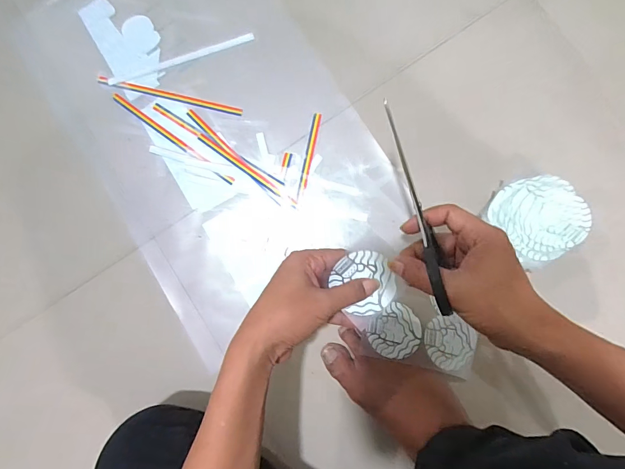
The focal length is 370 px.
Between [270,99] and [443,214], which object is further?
[270,99]

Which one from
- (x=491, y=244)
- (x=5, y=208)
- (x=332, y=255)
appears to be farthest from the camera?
(x=5, y=208)

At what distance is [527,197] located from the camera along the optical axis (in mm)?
463

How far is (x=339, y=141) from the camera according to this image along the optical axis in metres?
0.508

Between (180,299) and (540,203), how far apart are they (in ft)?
1.539

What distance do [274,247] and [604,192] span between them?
421 millimetres

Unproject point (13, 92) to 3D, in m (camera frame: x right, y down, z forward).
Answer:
(-0.436, -0.206, 0.507)

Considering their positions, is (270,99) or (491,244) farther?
(270,99)

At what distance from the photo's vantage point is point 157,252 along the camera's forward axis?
1.661ft

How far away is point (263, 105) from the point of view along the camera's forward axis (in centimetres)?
51.4

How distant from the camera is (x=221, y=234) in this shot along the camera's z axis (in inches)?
20.23

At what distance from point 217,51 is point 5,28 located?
13.26 inches

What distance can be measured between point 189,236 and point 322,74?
288 millimetres

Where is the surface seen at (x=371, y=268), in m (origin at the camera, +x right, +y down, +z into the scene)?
(0.060, 0.035, 0.392)

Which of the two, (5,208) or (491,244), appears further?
(5,208)

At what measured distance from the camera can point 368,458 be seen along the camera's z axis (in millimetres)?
498

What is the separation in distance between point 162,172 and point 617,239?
1.961 ft

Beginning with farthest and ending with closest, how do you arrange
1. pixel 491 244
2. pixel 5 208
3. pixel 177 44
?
pixel 177 44
pixel 5 208
pixel 491 244

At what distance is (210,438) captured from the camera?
0.979 ft

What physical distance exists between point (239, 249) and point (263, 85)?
230 millimetres

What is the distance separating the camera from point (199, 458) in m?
0.297

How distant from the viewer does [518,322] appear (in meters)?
0.318

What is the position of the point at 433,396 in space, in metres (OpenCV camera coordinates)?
(0.139, 0.190, 0.448)
